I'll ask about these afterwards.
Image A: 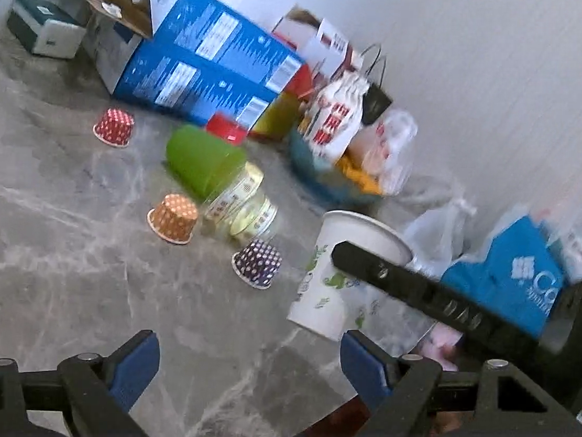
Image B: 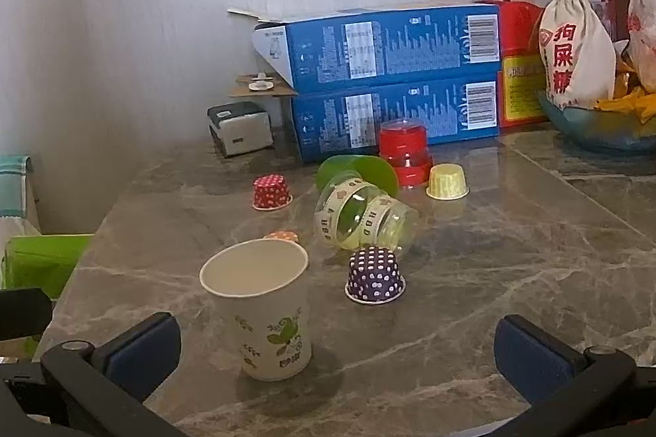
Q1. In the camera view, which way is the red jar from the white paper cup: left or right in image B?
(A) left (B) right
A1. (B)

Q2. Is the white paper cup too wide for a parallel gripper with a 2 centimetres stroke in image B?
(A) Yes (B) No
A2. (A)

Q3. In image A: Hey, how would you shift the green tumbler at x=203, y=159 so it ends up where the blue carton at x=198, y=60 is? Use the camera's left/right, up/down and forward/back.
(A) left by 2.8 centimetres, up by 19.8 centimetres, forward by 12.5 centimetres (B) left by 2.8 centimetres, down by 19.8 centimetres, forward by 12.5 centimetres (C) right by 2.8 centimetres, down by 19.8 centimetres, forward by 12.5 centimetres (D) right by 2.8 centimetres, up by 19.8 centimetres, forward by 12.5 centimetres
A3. (A)

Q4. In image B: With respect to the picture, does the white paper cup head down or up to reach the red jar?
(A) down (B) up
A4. (B)

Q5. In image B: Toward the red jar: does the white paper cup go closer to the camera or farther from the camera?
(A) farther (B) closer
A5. (A)

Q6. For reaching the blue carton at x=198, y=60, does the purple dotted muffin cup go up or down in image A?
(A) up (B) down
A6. (A)

